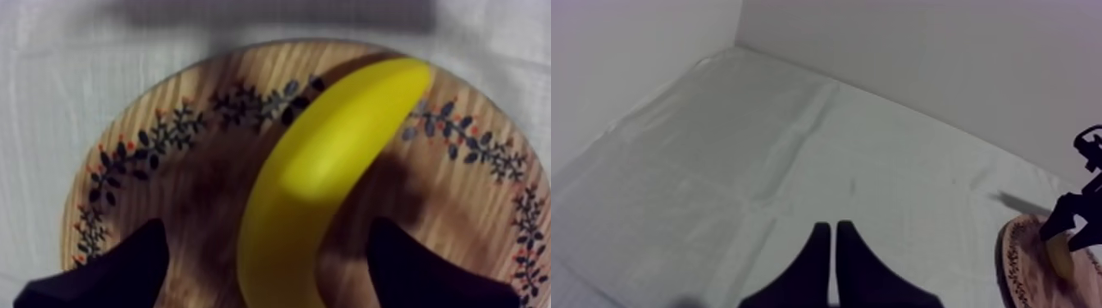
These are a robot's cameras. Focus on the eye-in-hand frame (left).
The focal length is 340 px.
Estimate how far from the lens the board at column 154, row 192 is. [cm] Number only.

15.0

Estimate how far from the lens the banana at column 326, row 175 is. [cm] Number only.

10.7

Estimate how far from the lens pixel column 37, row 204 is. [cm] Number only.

16.9

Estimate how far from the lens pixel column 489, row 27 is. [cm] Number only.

12.8

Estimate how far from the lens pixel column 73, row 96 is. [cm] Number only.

15.1

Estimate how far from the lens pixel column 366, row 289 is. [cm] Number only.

16.0

